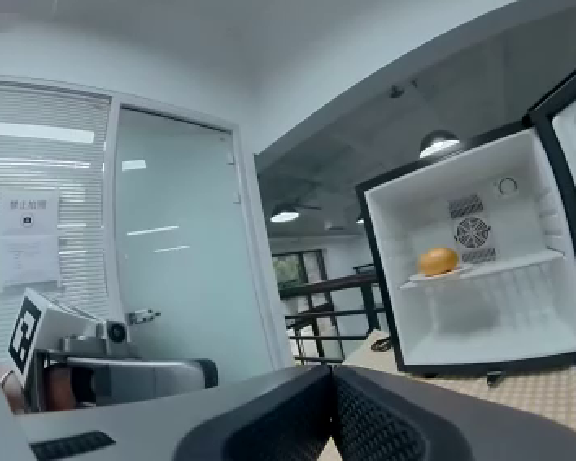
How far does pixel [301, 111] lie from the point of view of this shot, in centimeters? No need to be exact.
About 183 cm.
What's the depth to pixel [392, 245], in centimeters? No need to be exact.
About 57 cm.
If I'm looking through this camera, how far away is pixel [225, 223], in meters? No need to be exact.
About 1.94 m.
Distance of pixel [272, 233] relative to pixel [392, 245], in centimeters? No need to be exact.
About 372 cm.
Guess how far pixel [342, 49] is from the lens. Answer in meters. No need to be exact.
About 1.55 m.
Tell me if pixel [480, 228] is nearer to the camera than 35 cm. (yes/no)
No.
